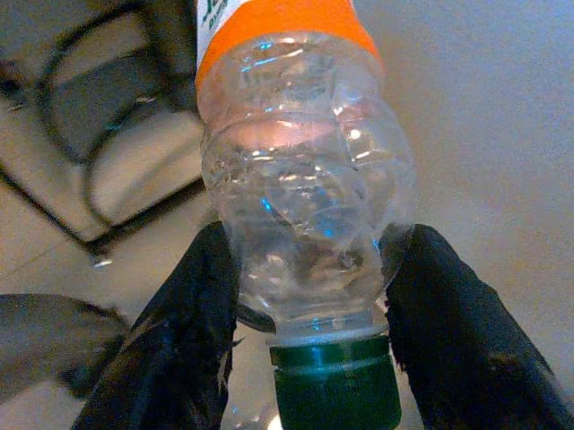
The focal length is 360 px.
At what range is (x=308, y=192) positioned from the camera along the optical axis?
0.081 m

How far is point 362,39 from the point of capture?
100 mm

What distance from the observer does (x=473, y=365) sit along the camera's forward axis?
0.060 meters

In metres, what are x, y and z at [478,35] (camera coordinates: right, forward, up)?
(0.135, 0.257, 0.125)

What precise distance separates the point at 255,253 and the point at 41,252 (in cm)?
92.8

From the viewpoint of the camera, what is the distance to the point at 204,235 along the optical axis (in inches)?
3.60

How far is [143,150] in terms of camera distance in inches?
32.92

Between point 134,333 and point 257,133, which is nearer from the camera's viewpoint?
point 134,333

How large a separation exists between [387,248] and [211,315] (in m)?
0.042

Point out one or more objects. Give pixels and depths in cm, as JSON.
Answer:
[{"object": "green cap", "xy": [335, 387], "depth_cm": 7.6}]

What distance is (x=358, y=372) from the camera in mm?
77

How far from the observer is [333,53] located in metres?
0.094

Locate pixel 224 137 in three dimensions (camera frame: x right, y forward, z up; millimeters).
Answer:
(-16, 91, 19)

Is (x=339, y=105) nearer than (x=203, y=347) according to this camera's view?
No

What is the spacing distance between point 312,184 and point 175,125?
84.7 cm

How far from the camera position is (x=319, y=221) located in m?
0.082
